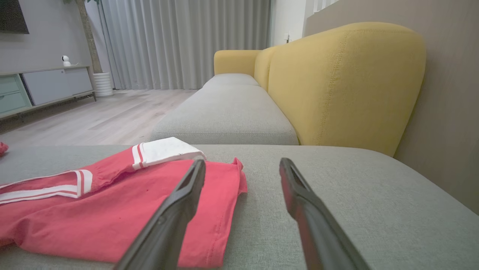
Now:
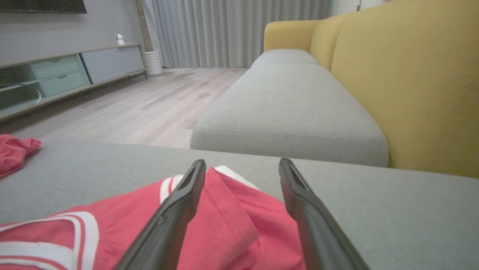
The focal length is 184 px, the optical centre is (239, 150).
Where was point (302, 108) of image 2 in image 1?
[237, 115]
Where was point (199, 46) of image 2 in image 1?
[152, 69]
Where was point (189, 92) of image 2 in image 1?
[143, 111]
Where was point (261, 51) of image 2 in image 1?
[212, 75]
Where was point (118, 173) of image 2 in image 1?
[92, 157]
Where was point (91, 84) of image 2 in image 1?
[32, 106]
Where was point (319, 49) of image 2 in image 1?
[259, 73]
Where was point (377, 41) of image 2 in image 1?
[289, 67]
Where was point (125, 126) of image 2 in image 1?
[74, 145]
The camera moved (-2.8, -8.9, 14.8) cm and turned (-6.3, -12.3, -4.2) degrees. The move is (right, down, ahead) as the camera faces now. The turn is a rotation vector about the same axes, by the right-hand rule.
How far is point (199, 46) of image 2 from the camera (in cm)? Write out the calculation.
Same point in image 1: (152, 69)
Lens distortion: small
Without the rotation = (152, 69) rotated by (6.3, 12.3, 4.2) degrees = (200, 46)
Disparity in x = 200 - 199 = 1 px, too small to triangulate
Depth by eye ~ 345.4 cm
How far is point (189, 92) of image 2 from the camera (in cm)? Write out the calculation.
Same point in image 1: (143, 111)
Lens distortion: small
Without the rotation = (143, 111) rotated by (6.3, 12.3, 4.2) degrees = (190, 88)
Disparity in y = 88 - 92 = -4 px, too small to triangulate
Depth by eye ~ 213.6 cm
